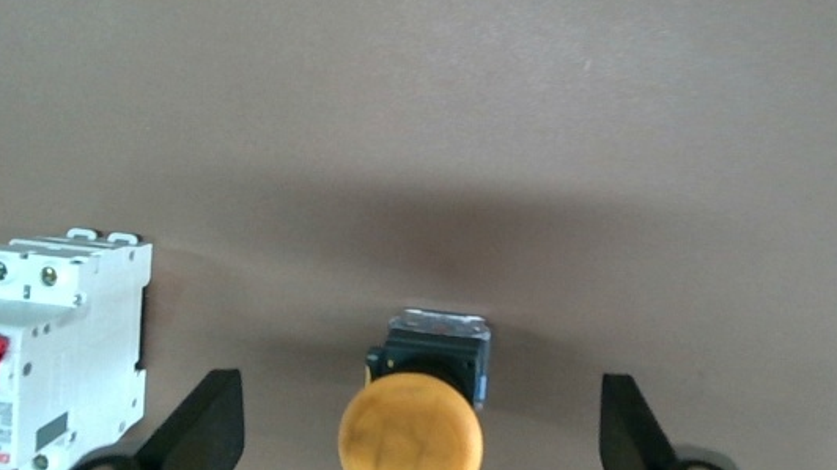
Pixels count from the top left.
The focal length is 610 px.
the depth at the yellow button at column 411, row 445, in m? Reply in plain English.
The yellow button at column 411, row 445 is at a depth of 0.162 meters.
If I wanted my jaws lined up with the yellow button at column 411, row 445, how far would I slide sideways, in m? Reply in plain English.
The off-center distance of the yellow button at column 411, row 445 from the gripper centerline is 0.004 meters left.
To have my jaws aim straight at the yellow button at column 411, row 445, which way in my camera view: up or down? Reply in plain English.
For the jaws to point directly at the yellow button at column 411, row 445, the camera frame direction is down.
